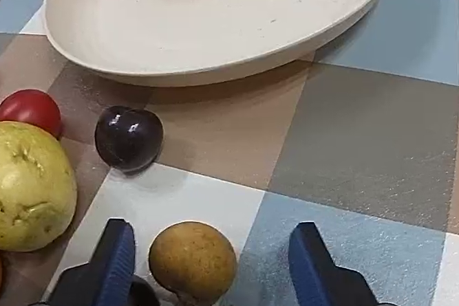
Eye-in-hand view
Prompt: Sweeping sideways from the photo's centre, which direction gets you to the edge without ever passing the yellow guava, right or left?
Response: Right.

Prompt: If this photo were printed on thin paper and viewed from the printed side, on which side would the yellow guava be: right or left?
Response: Left.

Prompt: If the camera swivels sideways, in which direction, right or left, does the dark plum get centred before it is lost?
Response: Left.

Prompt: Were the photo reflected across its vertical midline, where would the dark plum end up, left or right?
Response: Right.

